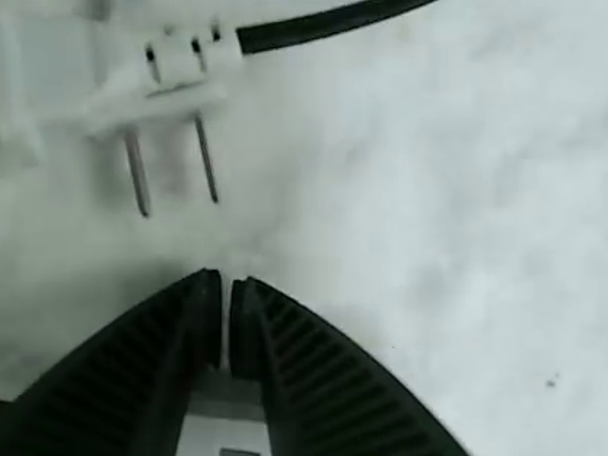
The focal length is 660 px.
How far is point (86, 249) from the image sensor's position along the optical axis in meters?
0.137

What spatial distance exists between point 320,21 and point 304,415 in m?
0.075

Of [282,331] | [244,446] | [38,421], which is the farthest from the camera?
[244,446]

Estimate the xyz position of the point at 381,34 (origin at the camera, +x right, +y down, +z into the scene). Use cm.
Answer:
(1.6, -3.9, 13.4)

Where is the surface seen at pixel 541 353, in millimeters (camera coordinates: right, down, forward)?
(49, 26, 144)

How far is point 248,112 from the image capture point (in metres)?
0.135

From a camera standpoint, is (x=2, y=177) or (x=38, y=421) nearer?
(x=38, y=421)

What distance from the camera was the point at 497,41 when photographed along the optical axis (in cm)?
13.5

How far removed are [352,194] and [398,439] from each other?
0.188 feet

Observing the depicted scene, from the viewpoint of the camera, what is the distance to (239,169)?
0.136m

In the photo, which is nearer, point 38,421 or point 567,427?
point 38,421

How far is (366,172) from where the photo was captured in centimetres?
13.8

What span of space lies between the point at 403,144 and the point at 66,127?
68mm

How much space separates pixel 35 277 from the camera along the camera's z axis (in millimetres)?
137

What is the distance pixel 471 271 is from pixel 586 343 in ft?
0.092

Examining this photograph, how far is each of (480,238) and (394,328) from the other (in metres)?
0.026

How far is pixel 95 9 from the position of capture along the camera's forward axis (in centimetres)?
13.3

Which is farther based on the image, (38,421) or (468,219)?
(468,219)

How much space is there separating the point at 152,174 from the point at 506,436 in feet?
0.303

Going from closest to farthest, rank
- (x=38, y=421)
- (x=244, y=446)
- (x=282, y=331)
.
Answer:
(x=38, y=421) → (x=282, y=331) → (x=244, y=446)

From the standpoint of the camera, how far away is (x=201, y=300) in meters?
0.119

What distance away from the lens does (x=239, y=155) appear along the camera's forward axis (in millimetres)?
136

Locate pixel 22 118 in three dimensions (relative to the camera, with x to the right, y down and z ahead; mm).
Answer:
(-53, -21, 120)
